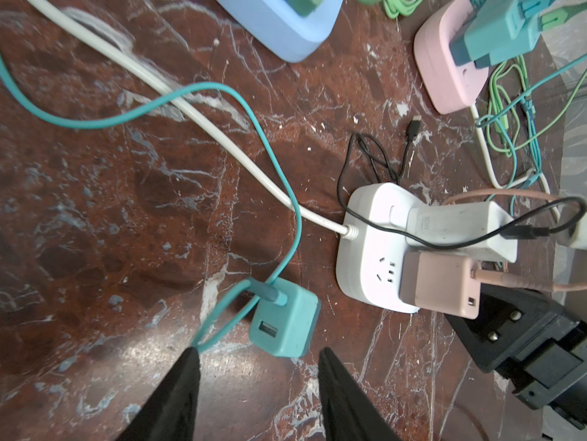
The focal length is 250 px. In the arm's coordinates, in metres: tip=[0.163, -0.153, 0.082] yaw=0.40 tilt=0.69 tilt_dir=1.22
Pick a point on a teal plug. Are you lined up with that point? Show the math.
Teal plug: pixel (284, 322)
Where the gripper would land, going straight down: (197, 308)
Error right in the image ≈ 0.041 m
Error up in the image ≈ -0.004 m
Image right, in the arm's axes = (cos(yaw), sin(yaw)) = (cos(0.40), sin(0.40)) = (0.921, 0.389)
Image up, in the arm's axes = (-sin(yaw), cos(yaw)) = (-0.389, 0.921)
Move = error right · image right + error up · image up = 0.041 · (0.921, 0.389) + (-0.004) · (-0.389, 0.921) = (0.039, 0.012) m
Target = tip + move = (0.163, -0.153) + (0.039, 0.012) = (0.202, -0.141) m
Distance to move = √(0.039² + 0.012²) = 0.041 m
Lined up (within 0.02 m)? 0.041 ≥ 0.02, so no
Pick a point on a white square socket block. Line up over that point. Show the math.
White square socket block: pixel (370, 256)
Where the gripper would land, going straight down: (197, 308)
Error right in the image ≈ 0.128 m
Error up in the image ≈ 0.027 m
Image right, in the arm's axes = (cos(yaw), sin(yaw)) = (cos(0.40), sin(0.40)) = (0.921, 0.389)
Image up, in the arm's axes = (-sin(yaw), cos(yaw)) = (-0.389, 0.921)
Move = error right · image right + error up · image up = 0.128 · (0.921, 0.389) + 0.027 · (-0.389, 0.921) = (0.107, 0.075) m
Target = tip + move = (0.163, -0.153) + (0.107, 0.075) = (0.270, -0.078) m
Distance to move = √(0.107² + 0.075²) = 0.131 m
Already lined up (within 0.02 m)? 0.131 ≥ 0.02, so no
